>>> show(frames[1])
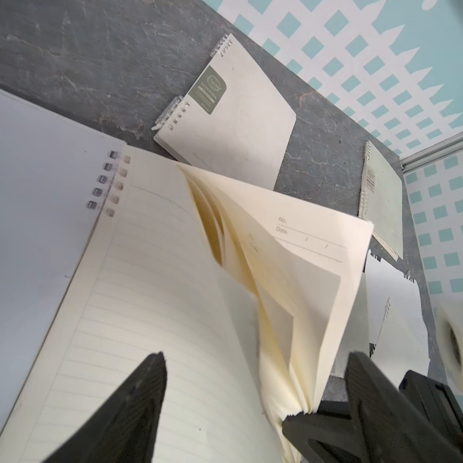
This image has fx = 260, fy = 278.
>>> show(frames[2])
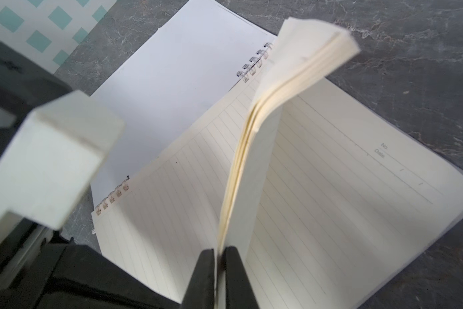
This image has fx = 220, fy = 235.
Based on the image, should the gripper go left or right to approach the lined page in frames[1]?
left
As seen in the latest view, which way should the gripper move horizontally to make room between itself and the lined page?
left
